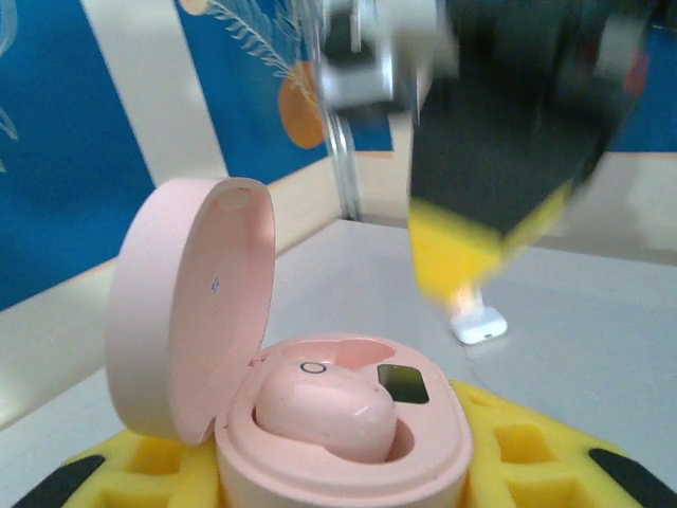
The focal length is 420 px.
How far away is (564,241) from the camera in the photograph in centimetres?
68.4

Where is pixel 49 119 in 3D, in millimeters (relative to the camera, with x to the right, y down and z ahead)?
(-353, -163, 501)

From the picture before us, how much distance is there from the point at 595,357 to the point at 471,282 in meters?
0.363

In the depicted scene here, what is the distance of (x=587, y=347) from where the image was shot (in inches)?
17.15

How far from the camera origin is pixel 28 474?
425 millimetres

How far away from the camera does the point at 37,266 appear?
0.514 meters

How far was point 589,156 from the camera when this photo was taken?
125 millimetres

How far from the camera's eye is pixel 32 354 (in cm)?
52.3

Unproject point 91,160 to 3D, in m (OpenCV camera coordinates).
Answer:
(-0.326, -0.122, 0.542)

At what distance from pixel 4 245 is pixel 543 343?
2.064 ft

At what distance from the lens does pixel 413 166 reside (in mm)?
146

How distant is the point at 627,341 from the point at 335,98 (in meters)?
0.422

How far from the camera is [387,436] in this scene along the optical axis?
0.060 metres

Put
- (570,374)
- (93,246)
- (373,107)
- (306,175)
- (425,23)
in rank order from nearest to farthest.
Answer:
1. (425,23)
2. (373,107)
3. (570,374)
4. (93,246)
5. (306,175)

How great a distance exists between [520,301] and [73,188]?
1.940 feet

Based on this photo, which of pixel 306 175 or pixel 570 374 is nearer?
pixel 570 374

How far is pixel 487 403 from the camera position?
0.251 feet

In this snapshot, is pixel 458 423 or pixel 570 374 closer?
pixel 458 423

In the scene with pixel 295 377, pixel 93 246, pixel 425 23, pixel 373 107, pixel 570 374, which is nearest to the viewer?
pixel 295 377

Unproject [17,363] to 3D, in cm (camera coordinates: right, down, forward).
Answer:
(-40.0, 13.7, 51.2)

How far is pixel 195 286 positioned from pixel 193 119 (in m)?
0.644

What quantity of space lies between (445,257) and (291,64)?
731 mm

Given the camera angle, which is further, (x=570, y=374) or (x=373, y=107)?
(x=570, y=374)
